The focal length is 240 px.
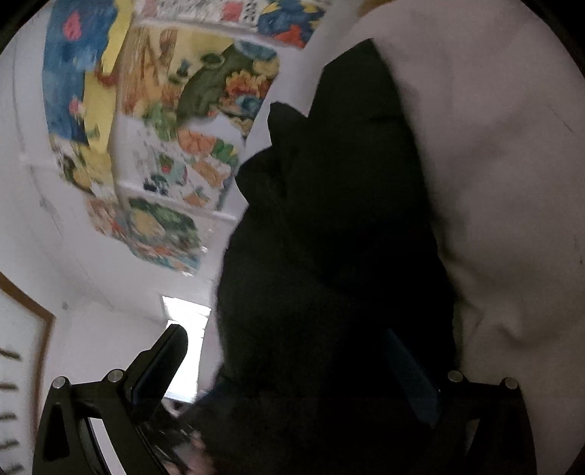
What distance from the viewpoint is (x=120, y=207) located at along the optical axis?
720mm

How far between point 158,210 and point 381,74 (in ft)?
2.698

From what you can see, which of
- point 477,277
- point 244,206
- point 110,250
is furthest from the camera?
point 110,250

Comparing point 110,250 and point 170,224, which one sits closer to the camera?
point 170,224

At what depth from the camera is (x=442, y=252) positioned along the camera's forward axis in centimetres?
10.9

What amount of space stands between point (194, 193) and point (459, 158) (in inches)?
27.90

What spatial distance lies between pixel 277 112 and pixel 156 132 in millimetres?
400

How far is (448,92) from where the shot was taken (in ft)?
0.268

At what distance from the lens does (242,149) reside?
55.0 centimetres

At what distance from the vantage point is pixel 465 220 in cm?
8.5

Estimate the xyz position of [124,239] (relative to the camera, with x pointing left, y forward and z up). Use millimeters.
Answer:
(798, 904, 10)

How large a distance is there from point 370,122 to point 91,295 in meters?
2.404

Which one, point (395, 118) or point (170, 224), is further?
point (170, 224)

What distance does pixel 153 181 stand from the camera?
629 millimetres

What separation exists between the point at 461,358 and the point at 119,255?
140.7cm

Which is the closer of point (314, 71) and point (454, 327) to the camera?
point (454, 327)

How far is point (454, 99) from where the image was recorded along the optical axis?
79mm

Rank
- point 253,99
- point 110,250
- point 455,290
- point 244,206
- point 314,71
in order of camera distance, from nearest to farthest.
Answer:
point 455,290
point 314,71
point 253,99
point 244,206
point 110,250

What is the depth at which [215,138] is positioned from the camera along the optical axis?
0.521m

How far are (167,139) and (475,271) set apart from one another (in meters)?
0.652

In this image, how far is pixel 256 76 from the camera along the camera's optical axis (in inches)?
15.53

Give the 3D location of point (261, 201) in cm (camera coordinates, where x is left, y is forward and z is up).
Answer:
(5.2, 39.6, 6.1)

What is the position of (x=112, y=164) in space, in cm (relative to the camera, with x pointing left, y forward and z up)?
(55.8, 54.7, 24.6)
